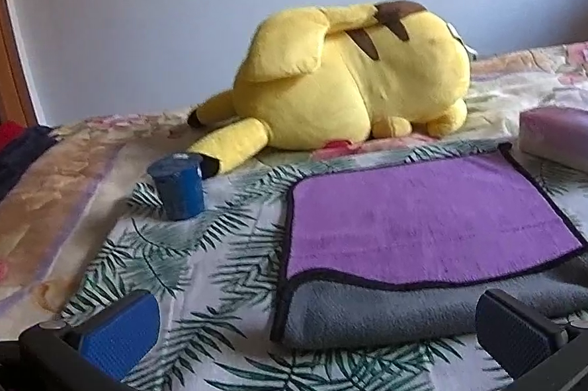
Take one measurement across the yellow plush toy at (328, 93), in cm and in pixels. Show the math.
True span ≈ 21.3 cm
Edge pixels: (314, 7), (337, 140)
Span in pixels = √((337 − 314)² + (140 − 7)²) = 135 px
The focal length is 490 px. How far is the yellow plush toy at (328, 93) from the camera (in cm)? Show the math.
Depth = focal length × true span ÷ span in pixels = 490 × 21.3 ÷ 135 = 77.3 cm
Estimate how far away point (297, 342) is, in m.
0.337
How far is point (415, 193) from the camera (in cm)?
54.6
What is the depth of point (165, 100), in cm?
180.0
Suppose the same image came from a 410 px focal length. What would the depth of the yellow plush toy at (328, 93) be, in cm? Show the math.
Depth = focal length × true span ÷ span in pixels = 410 × 21.3 ÷ 135 = 64.7 cm
